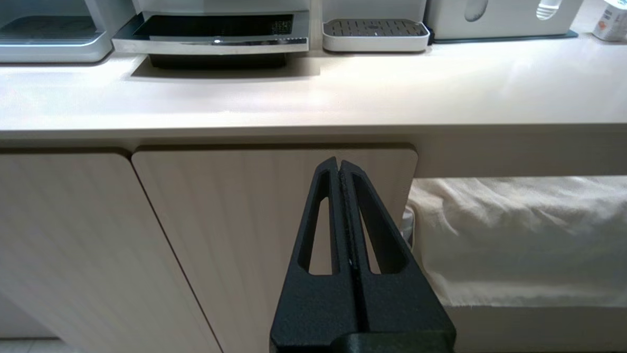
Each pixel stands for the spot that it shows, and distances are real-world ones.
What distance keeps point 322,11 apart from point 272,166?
346 mm

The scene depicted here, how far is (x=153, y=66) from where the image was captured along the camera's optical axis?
574 millimetres

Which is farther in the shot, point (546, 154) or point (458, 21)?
point (458, 21)

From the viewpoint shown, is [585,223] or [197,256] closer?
[197,256]

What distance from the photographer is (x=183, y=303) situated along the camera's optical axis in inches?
29.77

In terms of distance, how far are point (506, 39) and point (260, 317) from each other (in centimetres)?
79.1

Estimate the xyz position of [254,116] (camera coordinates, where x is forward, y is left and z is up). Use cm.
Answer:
(46.3, 7.9, 8.0)

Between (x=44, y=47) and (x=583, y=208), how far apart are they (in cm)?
110.4

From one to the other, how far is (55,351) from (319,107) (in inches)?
48.21

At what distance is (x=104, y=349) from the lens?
94.0 cm

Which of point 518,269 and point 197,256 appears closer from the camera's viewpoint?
point 197,256

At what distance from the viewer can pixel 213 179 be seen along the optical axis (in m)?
0.500

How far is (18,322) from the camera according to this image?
1031 mm

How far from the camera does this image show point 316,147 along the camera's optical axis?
0.468m

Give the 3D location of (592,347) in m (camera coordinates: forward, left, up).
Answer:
(1.029, -0.840, -0.515)

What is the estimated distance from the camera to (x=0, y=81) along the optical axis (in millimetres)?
538

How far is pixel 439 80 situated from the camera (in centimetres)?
54.4
